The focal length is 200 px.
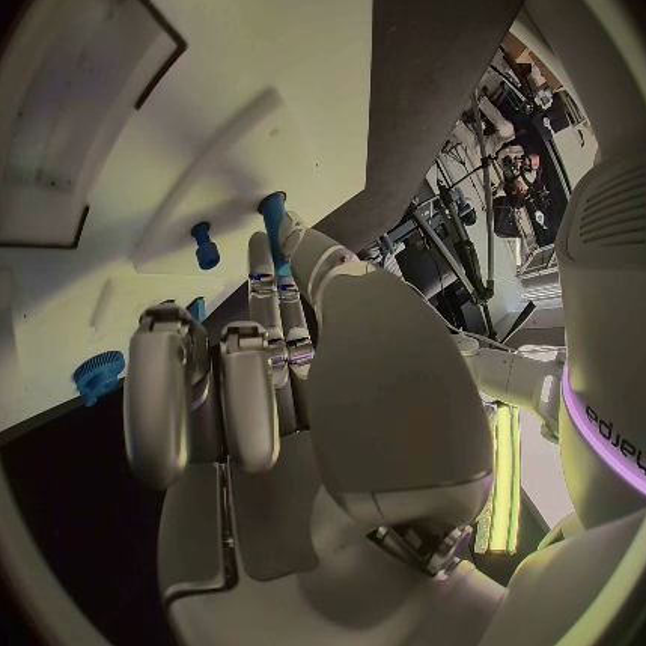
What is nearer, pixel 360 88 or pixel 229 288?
pixel 360 88

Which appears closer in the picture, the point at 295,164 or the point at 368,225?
the point at 295,164

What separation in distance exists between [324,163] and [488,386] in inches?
18.79

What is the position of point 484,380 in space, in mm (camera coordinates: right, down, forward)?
(358, 108, 360)

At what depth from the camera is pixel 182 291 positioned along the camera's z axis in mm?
151

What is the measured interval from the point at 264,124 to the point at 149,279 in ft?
0.363

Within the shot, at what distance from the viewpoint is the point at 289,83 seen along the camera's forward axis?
0.064 metres

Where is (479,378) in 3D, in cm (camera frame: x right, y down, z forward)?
(35.0, 10.6, 36.7)

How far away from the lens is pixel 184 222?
92 millimetres

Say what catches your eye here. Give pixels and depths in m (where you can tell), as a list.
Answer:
- gear [100,375]
- board [231,130]: 0.067 m

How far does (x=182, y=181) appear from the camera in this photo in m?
0.072

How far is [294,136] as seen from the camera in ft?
0.306

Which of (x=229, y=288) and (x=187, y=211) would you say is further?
(x=229, y=288)

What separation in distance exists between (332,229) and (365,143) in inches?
6.11

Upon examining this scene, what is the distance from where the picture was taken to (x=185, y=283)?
14.6cm

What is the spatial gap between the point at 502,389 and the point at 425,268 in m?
1.173

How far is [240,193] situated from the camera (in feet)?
0.341

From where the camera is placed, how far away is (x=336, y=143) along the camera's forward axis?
4.75 inches
